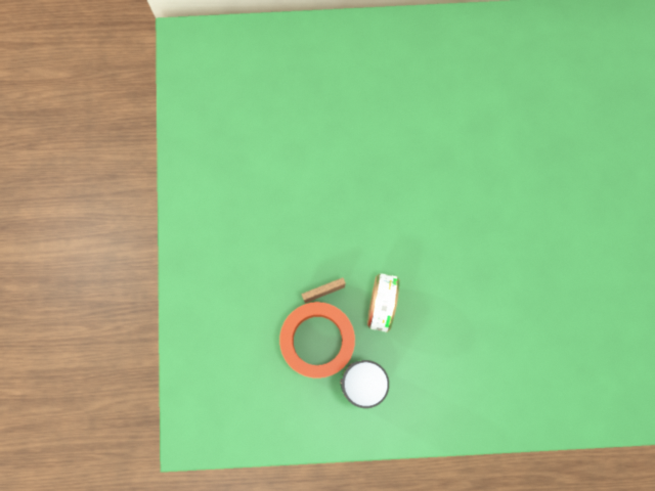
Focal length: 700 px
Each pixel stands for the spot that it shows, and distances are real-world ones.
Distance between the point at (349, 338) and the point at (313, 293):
0.086m
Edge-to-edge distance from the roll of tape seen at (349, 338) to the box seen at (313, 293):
0.006m
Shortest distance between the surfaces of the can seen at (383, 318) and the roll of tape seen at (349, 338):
0.022m
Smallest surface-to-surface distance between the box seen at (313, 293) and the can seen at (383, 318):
0.044m
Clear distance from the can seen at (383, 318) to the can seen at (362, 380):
0.048m
